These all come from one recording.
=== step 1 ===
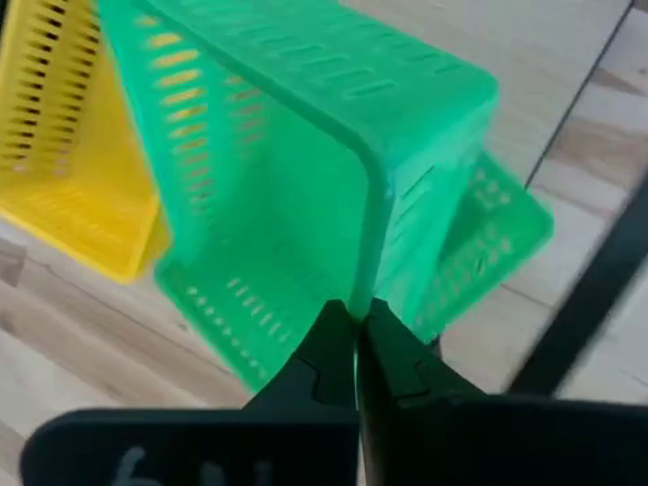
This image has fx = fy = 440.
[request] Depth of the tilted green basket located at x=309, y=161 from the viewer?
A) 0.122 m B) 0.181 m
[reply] B
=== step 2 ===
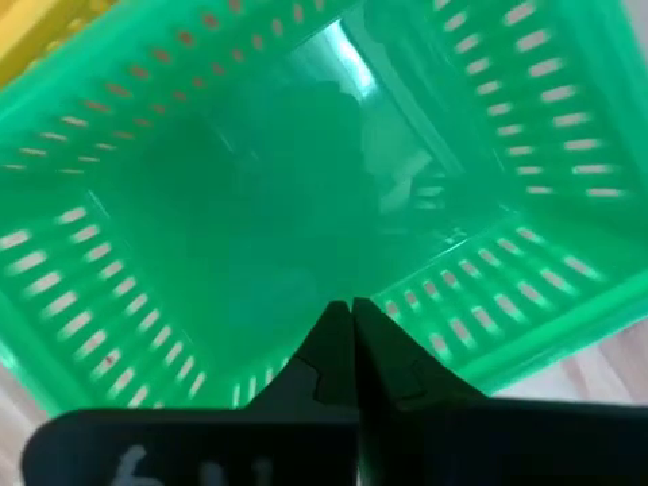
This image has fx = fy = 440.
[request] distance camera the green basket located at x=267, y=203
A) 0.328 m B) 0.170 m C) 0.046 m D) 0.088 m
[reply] B
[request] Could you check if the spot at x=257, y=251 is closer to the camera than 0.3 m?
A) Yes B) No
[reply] A
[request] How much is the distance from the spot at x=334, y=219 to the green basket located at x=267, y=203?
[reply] 0.027 m
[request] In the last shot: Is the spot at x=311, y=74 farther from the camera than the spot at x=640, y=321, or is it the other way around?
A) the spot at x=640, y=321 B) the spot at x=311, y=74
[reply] A
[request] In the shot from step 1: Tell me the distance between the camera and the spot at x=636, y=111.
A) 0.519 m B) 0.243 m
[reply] B
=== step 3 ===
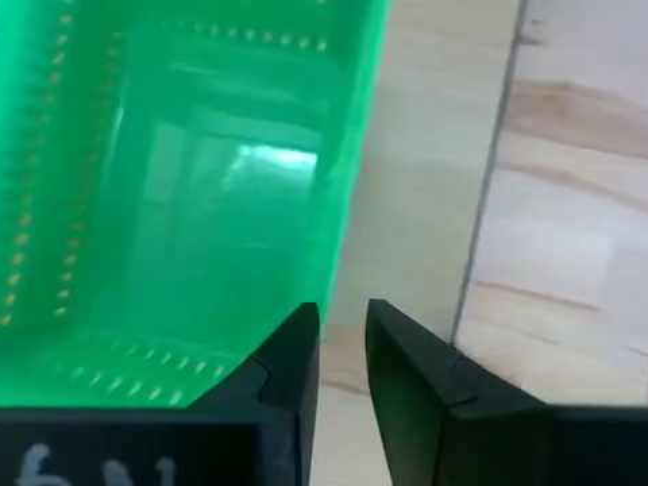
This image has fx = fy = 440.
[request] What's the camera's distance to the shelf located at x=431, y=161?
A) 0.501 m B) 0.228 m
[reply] B
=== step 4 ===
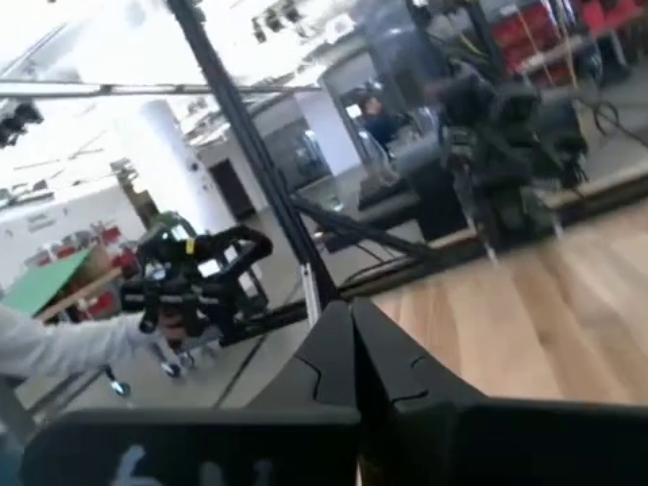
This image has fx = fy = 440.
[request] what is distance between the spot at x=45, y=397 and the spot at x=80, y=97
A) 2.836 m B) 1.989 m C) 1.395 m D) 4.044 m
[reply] A
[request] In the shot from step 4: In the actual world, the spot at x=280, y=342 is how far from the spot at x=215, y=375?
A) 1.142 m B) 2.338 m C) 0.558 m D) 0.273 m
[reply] C
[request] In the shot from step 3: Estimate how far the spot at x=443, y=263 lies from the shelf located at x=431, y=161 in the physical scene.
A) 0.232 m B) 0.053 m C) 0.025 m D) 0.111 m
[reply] B
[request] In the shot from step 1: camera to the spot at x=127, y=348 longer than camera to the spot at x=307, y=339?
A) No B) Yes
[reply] B
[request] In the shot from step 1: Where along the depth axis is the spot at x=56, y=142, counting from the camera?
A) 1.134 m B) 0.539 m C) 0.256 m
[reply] C
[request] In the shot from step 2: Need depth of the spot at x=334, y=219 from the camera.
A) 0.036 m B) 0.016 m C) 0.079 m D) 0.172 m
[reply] D
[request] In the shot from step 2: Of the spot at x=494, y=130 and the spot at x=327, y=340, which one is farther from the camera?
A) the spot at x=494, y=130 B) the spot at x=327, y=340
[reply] A
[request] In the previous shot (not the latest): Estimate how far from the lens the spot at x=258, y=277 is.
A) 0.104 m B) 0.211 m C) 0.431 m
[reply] B
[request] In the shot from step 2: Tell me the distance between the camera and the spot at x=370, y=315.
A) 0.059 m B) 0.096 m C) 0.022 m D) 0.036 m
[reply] B
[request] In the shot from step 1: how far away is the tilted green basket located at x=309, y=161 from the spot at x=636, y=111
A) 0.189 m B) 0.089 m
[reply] A
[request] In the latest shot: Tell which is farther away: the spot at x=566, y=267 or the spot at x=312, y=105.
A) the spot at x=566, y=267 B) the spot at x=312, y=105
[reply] B
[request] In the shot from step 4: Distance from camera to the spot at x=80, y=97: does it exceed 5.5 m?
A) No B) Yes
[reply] A
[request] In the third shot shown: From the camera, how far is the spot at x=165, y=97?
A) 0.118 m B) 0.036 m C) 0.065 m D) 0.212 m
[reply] D
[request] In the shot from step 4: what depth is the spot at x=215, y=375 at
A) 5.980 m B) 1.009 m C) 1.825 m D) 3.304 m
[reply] D
